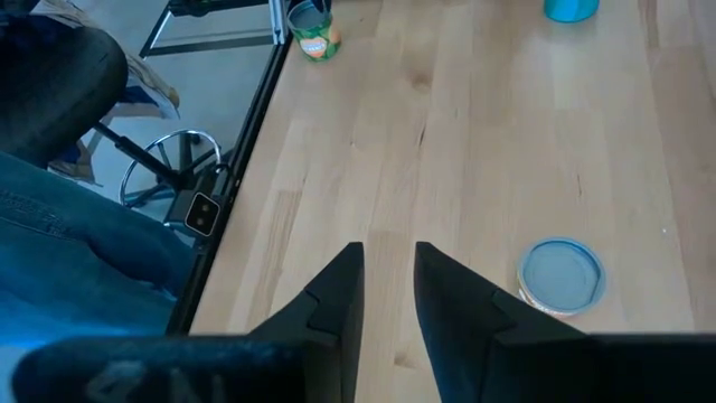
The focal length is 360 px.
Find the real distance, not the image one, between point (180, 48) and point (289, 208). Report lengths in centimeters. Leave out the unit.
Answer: 215.4
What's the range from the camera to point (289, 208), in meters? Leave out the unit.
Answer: 0.444
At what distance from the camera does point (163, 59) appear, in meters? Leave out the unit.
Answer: 2.127
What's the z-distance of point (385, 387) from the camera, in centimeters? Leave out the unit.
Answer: 32.6
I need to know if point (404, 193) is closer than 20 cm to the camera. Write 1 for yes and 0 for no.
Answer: 0
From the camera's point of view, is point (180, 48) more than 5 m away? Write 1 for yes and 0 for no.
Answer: 0
